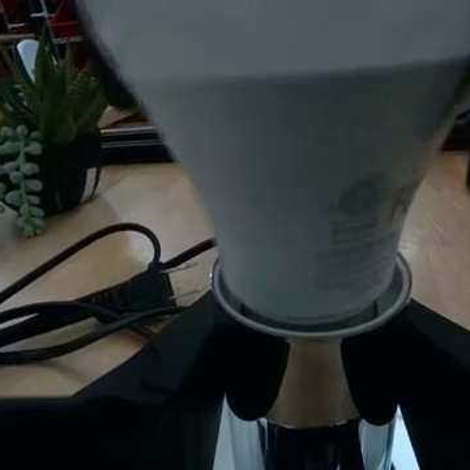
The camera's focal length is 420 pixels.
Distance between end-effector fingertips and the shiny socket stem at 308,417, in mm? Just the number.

29

